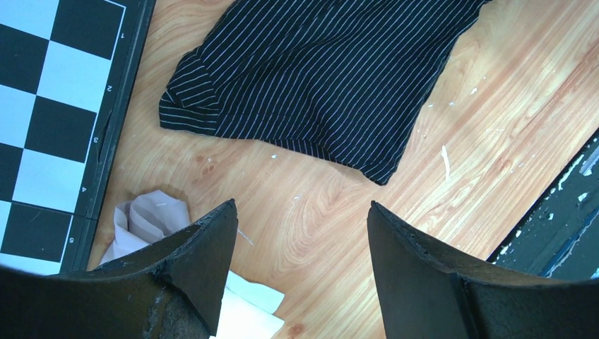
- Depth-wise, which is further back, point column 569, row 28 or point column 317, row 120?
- point column 569, row 28
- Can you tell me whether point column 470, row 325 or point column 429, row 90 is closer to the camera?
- point column 470, row 325
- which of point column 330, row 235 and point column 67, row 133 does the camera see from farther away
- point column 330, row 235
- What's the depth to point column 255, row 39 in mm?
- approx. 216 mm
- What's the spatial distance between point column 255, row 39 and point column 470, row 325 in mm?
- approx. 211 mm
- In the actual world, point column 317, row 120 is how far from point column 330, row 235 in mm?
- approx. 104 mm
